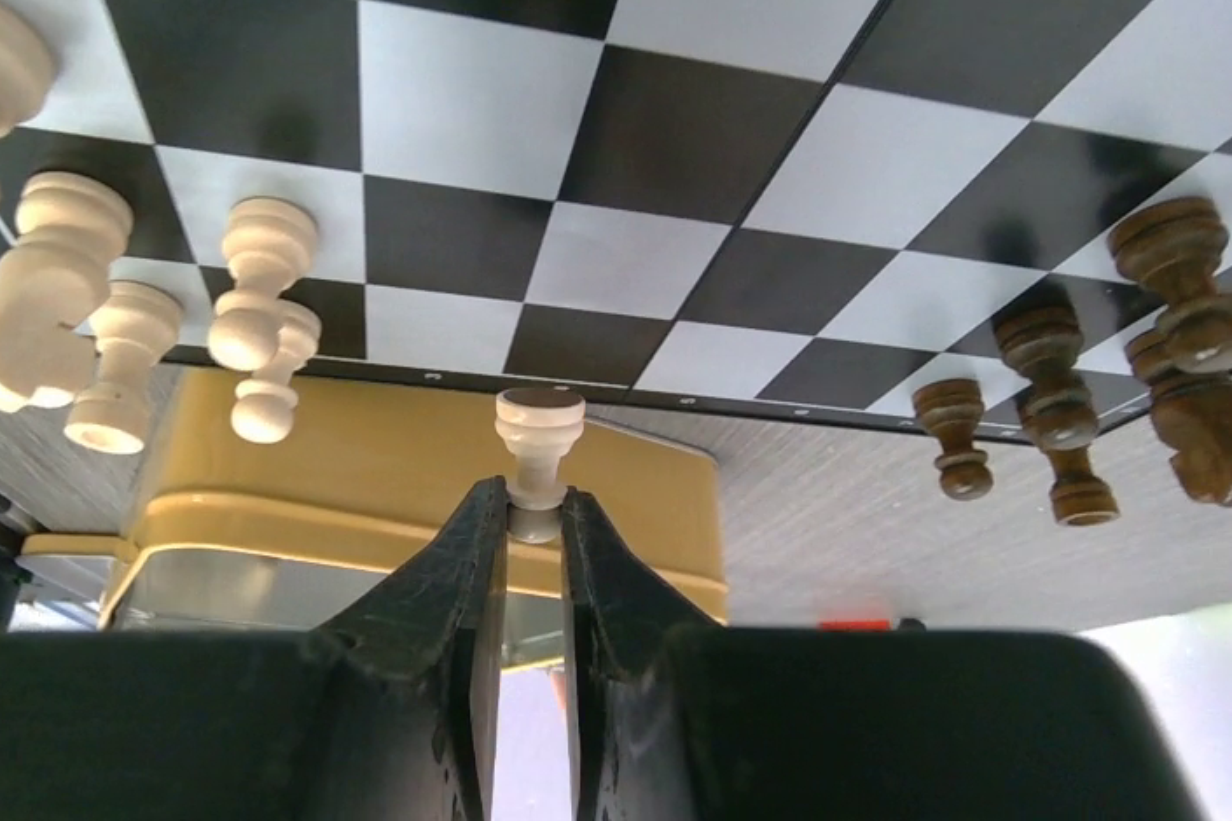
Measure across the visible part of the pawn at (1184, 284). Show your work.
Real size ≈ 2.9 cm
Edges: (1156, 205), (1216, 370)
Size in pixels = √((1216 - 1156)² + (370 - 205)²) = 176 px
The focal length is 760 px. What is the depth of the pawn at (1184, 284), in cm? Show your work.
Distance from the camera = focal length · real size / size in pixels = 760 · 2.9 / 176 = 12.5 cm
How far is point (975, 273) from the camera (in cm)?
14.4
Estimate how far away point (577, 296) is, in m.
0.152
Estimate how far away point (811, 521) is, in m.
0.342
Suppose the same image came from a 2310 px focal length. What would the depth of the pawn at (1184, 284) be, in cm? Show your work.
Distance from the camera = focal length · real size / size in pixels = 2310 · 2.9 / 176 = 38.1 cm
